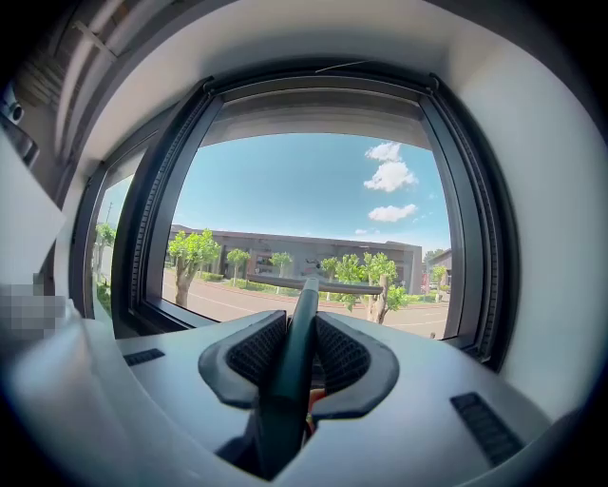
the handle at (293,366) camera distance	6.9 cm.
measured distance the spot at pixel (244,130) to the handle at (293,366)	58.9 cm.
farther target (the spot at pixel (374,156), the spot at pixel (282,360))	The spot at pixel (374,156).
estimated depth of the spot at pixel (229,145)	38.9 cm.
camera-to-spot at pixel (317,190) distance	34.3 cm.
